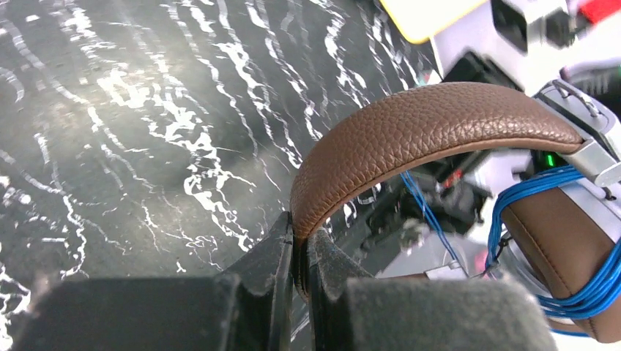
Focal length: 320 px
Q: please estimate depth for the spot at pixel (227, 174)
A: 39.8 cm
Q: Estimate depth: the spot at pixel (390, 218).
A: 58.0 cm
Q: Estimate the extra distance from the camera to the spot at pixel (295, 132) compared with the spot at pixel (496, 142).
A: 35.8 cm
